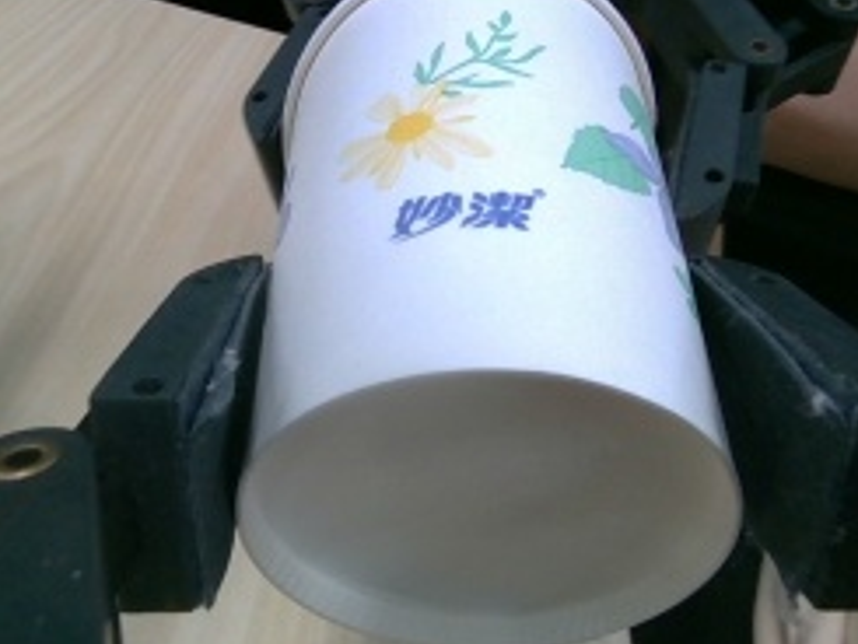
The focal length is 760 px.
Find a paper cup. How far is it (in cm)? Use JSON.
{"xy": [492, 505], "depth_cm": 7.8}
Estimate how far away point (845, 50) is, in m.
0.15
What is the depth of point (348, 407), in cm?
6.9
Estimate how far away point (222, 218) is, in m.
0.33
